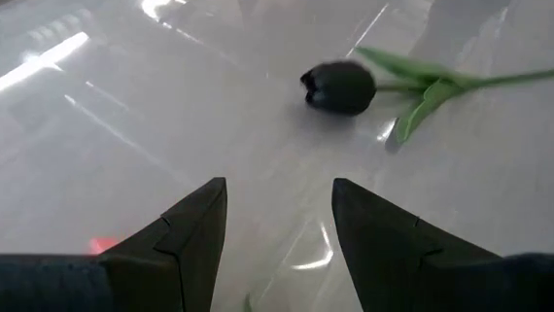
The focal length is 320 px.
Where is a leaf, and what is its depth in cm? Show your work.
Location: (413, 70)
Opposite edges: (366, 59), (468, 85)
Span in pixels = √((468 - 366)² + (85 - 59)²) = 105 px
Physical span ≈ 8.1 cm
Depth = focal length × physical span / span in pixels = 320 × 8.1 / 105 = 24.7 cm
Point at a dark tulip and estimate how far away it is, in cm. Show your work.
Location: (340, 84)
Opposite edges: (306, 88), (375, 88)
Span in pixels = 375 - 306 = 69 px
Physical span ≈ 4.4 cm
Depth = focal length × physical span / span in pixels = 320 × 4.4 / 69 = 20.4 cm
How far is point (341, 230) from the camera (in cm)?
9.6
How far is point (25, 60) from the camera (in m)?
0.219
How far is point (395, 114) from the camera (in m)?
0.222
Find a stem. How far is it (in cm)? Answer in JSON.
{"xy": [549, 74], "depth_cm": 26.8}
